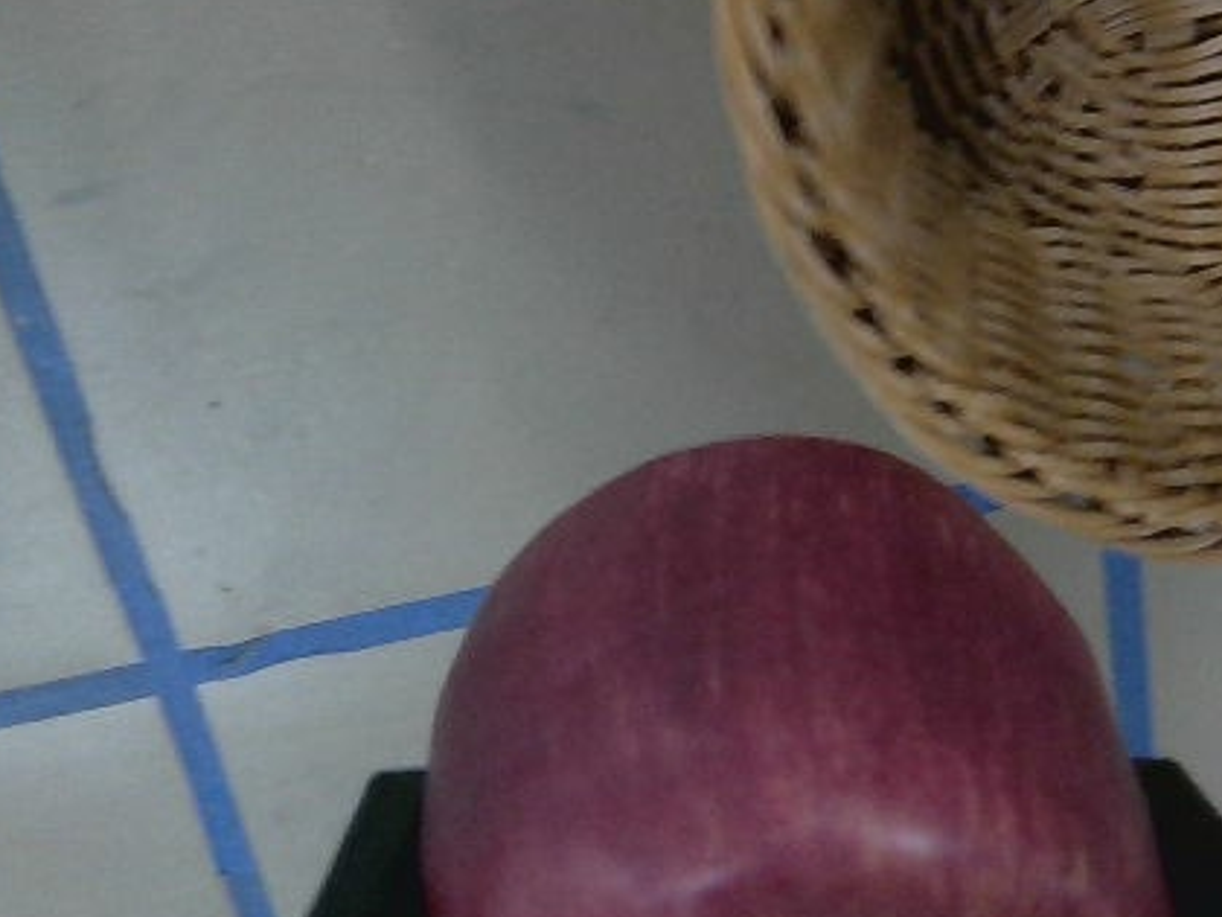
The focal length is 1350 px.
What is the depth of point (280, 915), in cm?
35.8
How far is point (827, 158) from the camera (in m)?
0.227
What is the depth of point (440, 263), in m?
0.299
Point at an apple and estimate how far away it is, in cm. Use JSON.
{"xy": [775, 767], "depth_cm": 11.1}
